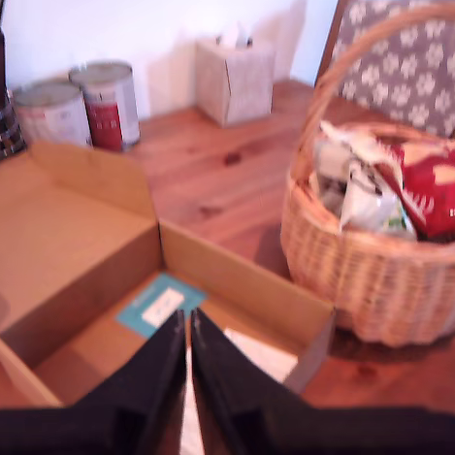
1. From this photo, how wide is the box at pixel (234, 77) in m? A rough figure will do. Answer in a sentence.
The span of the box at pixel (234, 77) from edge to edge is 0.14 metres.
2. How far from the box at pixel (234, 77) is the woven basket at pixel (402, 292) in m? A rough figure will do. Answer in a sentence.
In the real scene, the woven basket at pixel (402, 292) and the box at pixel (234, 77) are separated by 0.49 metres, point to point.
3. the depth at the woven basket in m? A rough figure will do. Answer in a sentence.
The woven basket has a depth from the camera of 0.35 metres.
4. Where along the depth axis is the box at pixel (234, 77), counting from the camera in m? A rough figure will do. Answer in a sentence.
The camera is separated from the box at pixel (234, 77) by 0.73 metres.
